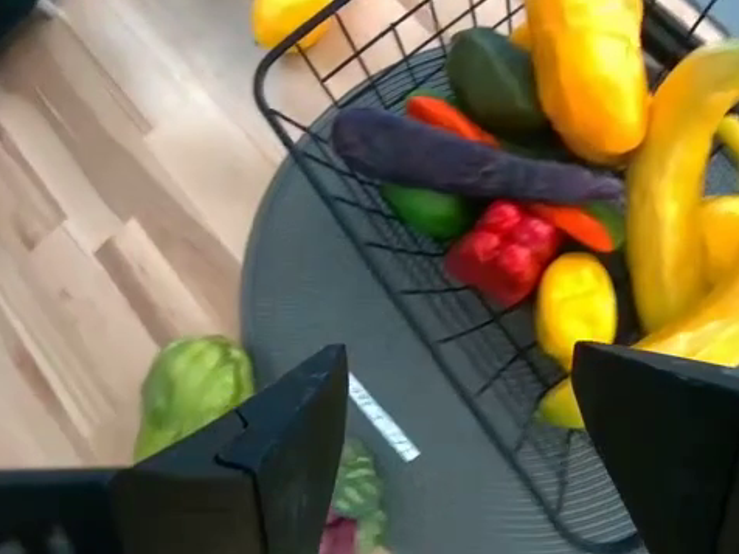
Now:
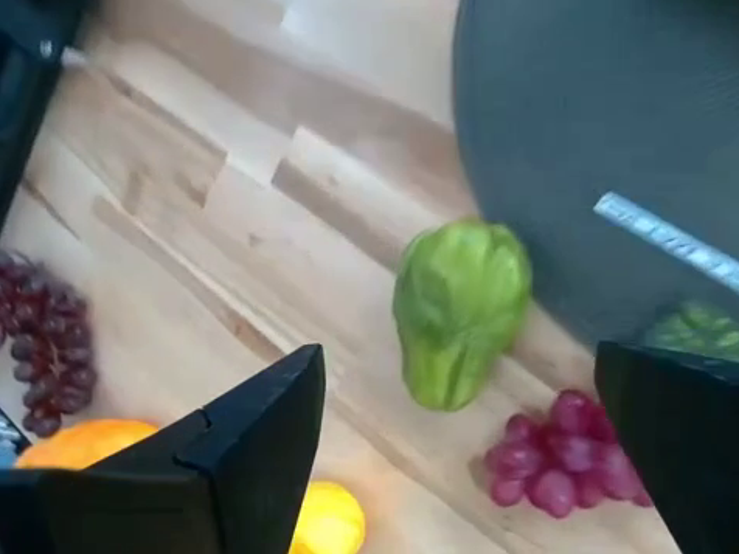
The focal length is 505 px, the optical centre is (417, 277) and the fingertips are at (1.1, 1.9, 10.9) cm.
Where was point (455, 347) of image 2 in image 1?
[169, 431]
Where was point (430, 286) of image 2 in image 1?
[164, 381]
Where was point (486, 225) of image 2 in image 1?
[224, 347]
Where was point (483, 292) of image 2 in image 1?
[200, 395]
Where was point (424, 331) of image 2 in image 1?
[152, 413]
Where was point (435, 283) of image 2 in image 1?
[167, 380]
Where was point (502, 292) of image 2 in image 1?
[214, 398]
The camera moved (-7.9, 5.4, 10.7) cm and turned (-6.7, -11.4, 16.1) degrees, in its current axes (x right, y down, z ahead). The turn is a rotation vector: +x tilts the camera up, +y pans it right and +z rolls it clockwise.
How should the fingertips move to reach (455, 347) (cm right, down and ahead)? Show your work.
In image 1: (169, 431)
Lens distortion: small
Without the rotation = (169, 431) rotated by (6.7, 11.4, -16.1) degrees = (327, 404)
Shift in x = 327 - 455 = -128 px
Pixels from centre = 327 - 417 = -90 px
Depth = (focal length × move right - pixels from centre × move ahead) / shift = (505 × (-7.9) - (-90) × 10.7) / (-128) = (-3989.5 - (-963)) / (-128) = -3026.5 / (-128) = 23.6 cm
Right of the camera = (x - centre x) × depth / focal length = (455 - 417) × 23.6 / 505 = 1.8 cm
Down from the camera = (y - centre y) × depth / focal length = (347 - 277) × 23.6 / 505 = 3.3 cm
Offset = (right, down, depth) - fingertips = (1.8, 3.3, 23.6) - (1.1, 1.9, 10.9) = (0.7, 1.4, 12.7) cm
Would the fingertips close on that exact spot? no
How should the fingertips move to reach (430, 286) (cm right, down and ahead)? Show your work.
In image 1: (164, 381)
Lens distortion: small
Without the rotation = (164, 381) rotated by (6.7, 11.4, -16.1) degrees = (309, 363)
Shift in x = 309 - 430 = -121 px
Pixels from centre = 309 - 417 = -108 px
Depth = (focal length × move right - pixels from centre × move ahead) / shift = (505 × (-7.9) - (-108) × 10.7) / (-121) = (-3989.5 - (-1155.6)) / (-121) = -2833.9 / (-121) = 23.4 cm
Right of the camera = (x - centre x) × depth / focal length = (430 - 417) × 23.4 / 505 = 0.6 cm
Down from the camera = (y - centre y) × depth / focal length = (286 - 277) × 23.4 / 505 = 0.4 cm
Offset = (right, down, depth) - fingertips = (0.6, 0.4, 23.4) - (1.1, 1.9, 10.9) = (-0.5, -1.5, 12.5) cm
Would the fingertips close on that exact spot? no
